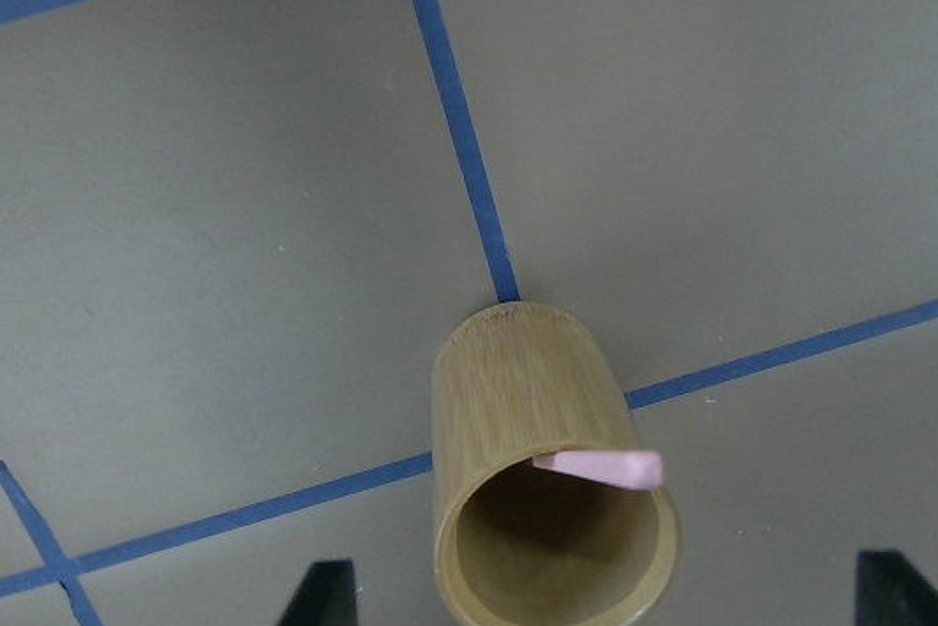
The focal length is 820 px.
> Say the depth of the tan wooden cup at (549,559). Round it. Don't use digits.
twelve inches
